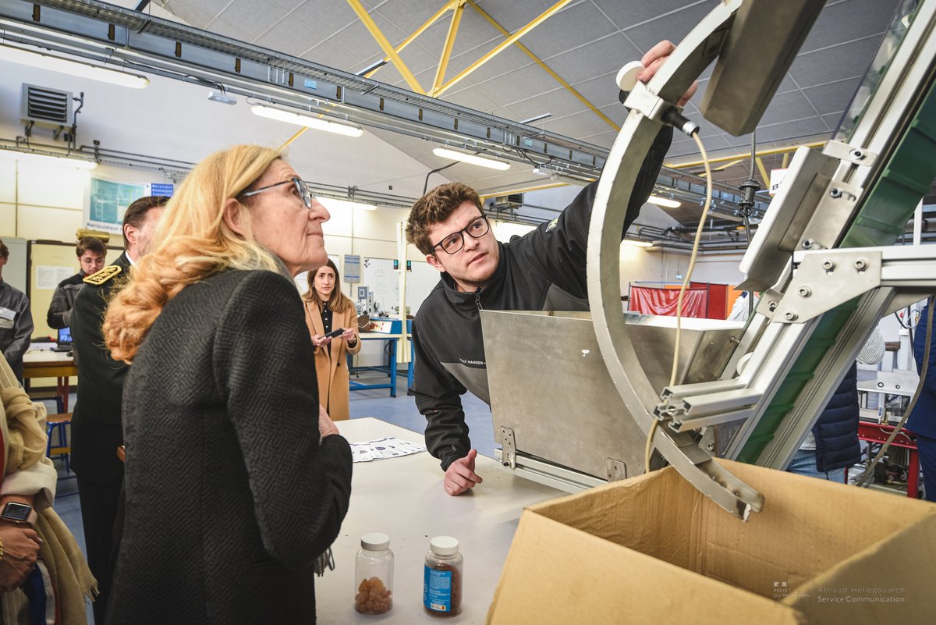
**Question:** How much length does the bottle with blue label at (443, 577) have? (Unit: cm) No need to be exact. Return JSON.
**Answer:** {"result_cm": 14}

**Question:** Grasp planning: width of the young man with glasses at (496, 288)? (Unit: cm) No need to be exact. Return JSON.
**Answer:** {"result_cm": 52}

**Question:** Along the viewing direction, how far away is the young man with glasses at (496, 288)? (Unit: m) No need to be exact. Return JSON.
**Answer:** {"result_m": 1.75}

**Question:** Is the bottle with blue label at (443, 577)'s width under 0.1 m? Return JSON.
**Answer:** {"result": true}

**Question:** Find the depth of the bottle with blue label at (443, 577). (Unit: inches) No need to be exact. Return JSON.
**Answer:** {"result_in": 44}

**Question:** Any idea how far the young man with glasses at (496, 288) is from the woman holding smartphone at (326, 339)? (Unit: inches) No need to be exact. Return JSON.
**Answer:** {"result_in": 62}

